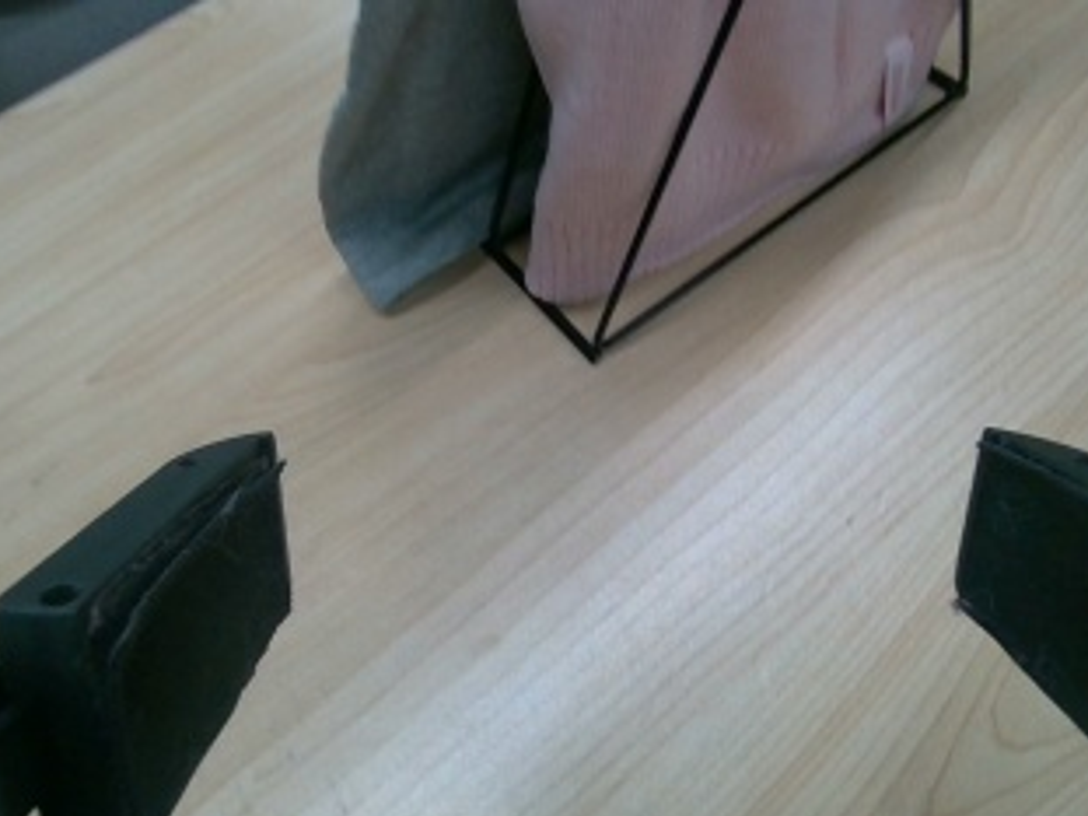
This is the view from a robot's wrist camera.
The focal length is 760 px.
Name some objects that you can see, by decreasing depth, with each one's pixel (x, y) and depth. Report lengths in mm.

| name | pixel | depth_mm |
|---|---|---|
| gray cloth | [414, 152] | 257 |
| pink cloth | [799, 89] | 230 |

